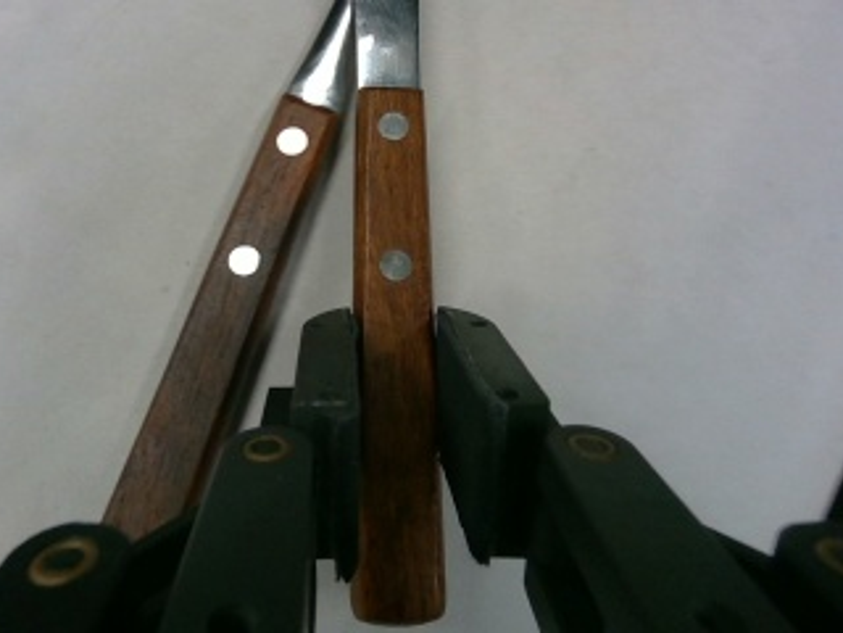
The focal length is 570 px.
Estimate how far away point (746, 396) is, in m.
0.12
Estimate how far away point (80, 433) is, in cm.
11.7
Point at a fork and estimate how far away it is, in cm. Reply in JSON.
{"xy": [243, 288], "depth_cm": 11.2}
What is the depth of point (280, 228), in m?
0.12
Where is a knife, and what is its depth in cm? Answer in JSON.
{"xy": [396, 265], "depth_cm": 9.3}
